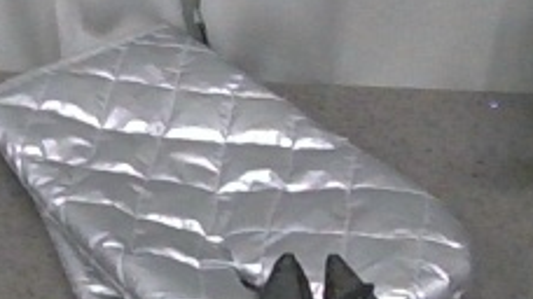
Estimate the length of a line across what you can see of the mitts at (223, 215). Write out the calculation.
Real size ≈ 16.7 cm
Edges: (78, 295), (352, 145)
Size in pixels = √((352 - 78)² + (295 - 145)²) = 312 px
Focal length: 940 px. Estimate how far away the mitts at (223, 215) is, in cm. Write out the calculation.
Distance = focal length × real size / size in pixels = 940 × 16.7 / 312 = 50.3 cm
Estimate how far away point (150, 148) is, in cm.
51.8
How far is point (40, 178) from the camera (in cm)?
49.0
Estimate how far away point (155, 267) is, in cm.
42.0
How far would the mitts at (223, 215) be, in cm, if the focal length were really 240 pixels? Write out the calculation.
Distance = focal length × real size / size in pixels = 240 × 16.7 / 312 = 12.8 cm
